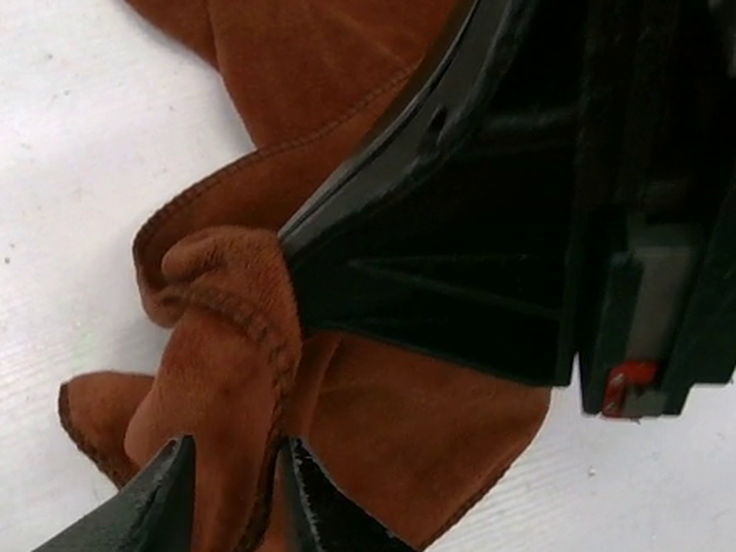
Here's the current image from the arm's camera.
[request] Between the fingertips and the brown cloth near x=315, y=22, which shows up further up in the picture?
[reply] In the picture, the brown cloth near x=315, y=22 appears further up.
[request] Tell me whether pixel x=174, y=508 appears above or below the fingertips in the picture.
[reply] Pixel x=174, y=508 appears below the fingertips in the picture.
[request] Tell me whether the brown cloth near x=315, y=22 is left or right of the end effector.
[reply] Hmm, right.
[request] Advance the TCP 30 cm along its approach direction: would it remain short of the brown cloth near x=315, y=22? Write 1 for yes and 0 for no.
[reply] 0
